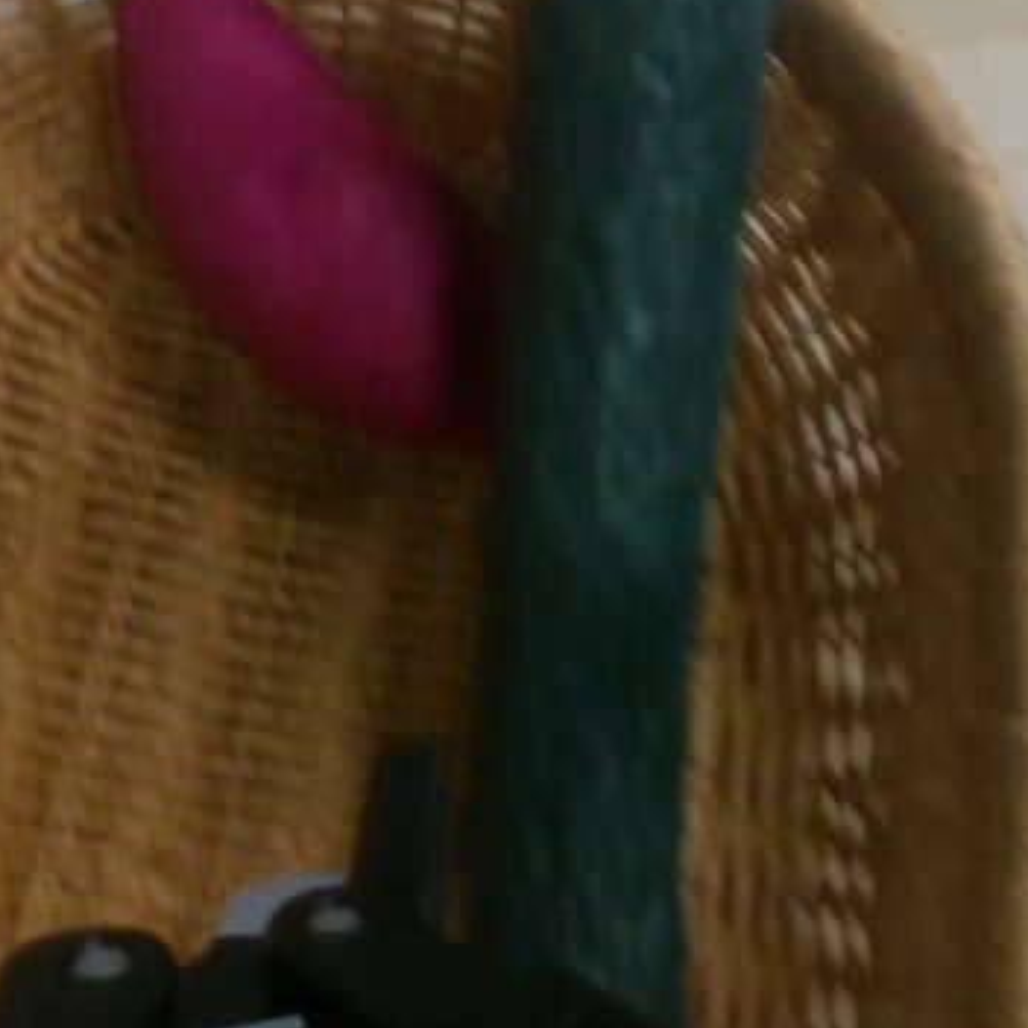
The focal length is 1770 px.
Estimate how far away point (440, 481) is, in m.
0.34
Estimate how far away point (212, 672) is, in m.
0.32
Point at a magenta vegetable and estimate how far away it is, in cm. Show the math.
Location: (300, 212)
Edge pixels: (196, 305), (388, 128)
Size in pixels = sqrt((388 - 196)^2 + (305 - 128)^2) = 261 px
Physical size ≈ 4.7 cm
Depth = focal length * physical size / size in pixels = 1770 * 4.7 / 261 = 31.9 cm
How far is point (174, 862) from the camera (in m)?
0.31
